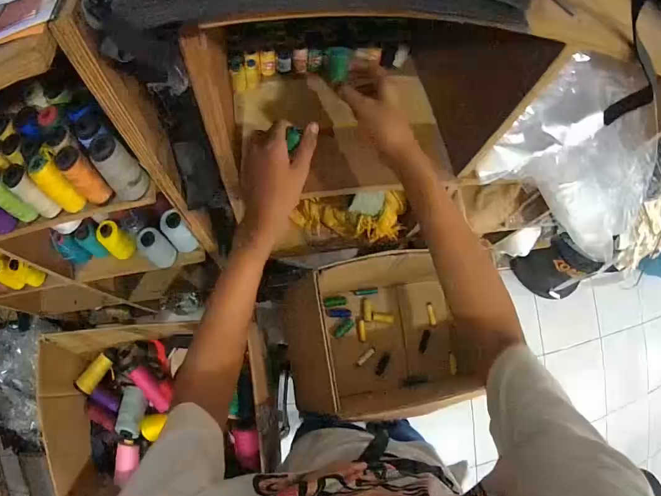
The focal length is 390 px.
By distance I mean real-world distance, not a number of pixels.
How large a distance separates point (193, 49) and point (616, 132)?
2.076 feet

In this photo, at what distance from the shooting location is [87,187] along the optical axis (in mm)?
415

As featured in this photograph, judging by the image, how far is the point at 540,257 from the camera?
4.496 ft

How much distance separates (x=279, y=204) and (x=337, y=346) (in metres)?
0.587

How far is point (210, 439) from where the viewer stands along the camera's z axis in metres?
0.328

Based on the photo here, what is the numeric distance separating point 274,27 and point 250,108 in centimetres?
14.3

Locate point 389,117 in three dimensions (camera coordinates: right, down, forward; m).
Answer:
(0.068, -0.149, 0.416)

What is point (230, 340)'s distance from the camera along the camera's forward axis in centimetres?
38.0

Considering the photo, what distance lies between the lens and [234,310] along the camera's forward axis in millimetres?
388

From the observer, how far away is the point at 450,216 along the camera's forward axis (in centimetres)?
39.3

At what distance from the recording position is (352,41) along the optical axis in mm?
558

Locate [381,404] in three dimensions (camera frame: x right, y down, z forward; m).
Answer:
(0.131, 0.385, 0.893)

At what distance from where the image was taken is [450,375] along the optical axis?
90.1 centimetres

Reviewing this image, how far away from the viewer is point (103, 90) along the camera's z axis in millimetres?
294

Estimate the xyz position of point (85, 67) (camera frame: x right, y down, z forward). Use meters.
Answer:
(-0.208, -0.162, 0.256)
